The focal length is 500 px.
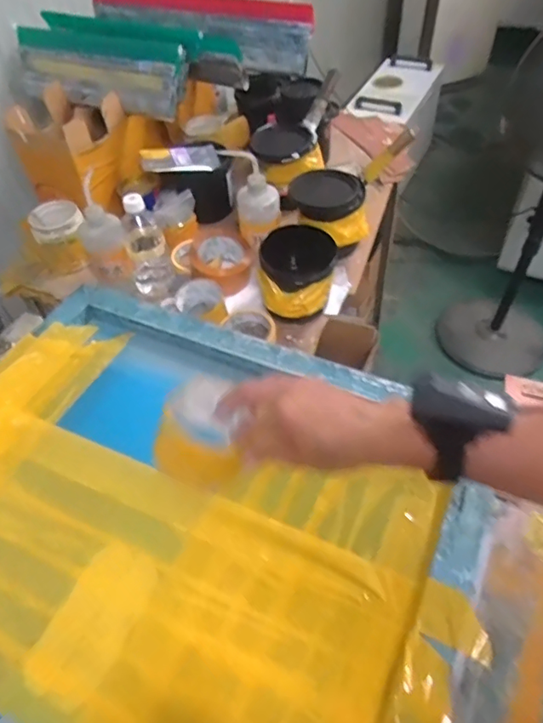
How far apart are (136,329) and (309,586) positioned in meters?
0.468

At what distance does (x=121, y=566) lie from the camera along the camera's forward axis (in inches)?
23.13

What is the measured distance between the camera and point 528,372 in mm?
2024

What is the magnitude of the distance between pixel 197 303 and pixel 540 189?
1.093 meters

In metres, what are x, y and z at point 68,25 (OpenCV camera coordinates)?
(-0.418, -0.691, 1.036)

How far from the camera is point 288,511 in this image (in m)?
0.620

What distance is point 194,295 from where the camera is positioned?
879 millimetres

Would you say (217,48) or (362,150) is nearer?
(217,48)

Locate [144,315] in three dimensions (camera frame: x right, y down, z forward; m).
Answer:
(-0.203, -0.073, 0.802)

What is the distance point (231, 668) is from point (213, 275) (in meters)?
0.577

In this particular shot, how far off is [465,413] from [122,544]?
44.3 cm

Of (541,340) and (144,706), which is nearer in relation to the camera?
(144,706)

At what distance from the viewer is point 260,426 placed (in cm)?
42.9

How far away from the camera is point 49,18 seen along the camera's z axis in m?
1.046

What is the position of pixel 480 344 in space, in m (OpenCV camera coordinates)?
(0.844, -0.070, 2.033)

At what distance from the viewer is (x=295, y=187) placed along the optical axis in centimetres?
86.0

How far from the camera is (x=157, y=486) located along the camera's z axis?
2.114 ft

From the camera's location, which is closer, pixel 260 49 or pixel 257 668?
pixel 257 668

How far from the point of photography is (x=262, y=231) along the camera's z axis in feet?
2.909

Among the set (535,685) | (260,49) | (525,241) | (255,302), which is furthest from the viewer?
(525,241)

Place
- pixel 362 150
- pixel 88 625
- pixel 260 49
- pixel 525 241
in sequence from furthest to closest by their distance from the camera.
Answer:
pixel 525 241 > pixel 362 150 > pixel 260 49 > pixel 88 625

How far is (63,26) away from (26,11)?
0.156 meters

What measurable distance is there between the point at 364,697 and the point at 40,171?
38.55 inches
